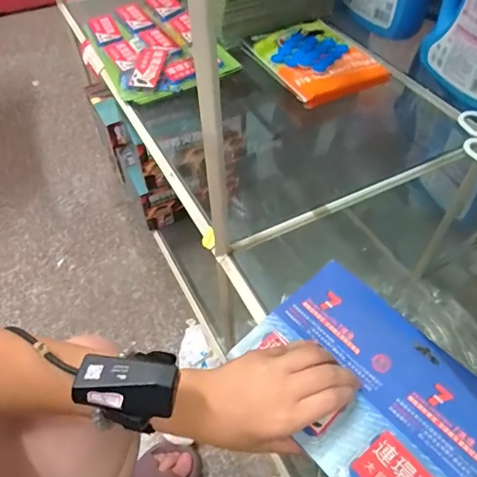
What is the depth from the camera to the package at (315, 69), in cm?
66.2
